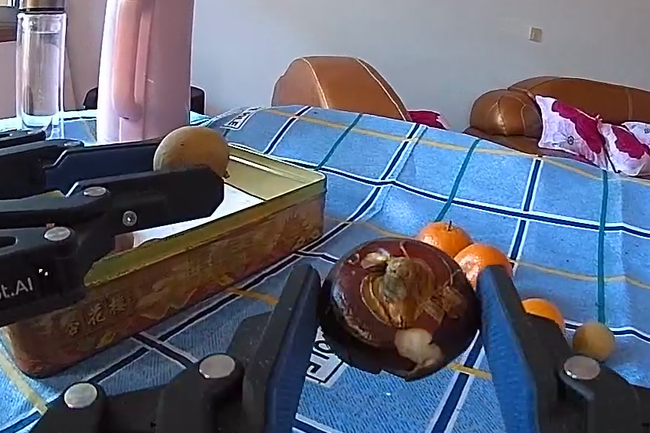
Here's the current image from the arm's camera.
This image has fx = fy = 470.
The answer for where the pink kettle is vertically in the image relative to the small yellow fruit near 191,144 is up.
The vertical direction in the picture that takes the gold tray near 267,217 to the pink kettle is up.
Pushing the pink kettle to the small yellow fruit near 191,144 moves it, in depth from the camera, closer
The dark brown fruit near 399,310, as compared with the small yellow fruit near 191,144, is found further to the right in the image.
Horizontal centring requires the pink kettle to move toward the right.
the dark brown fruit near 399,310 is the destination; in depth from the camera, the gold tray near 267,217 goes closer
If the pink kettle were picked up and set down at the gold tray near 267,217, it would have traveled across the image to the right.
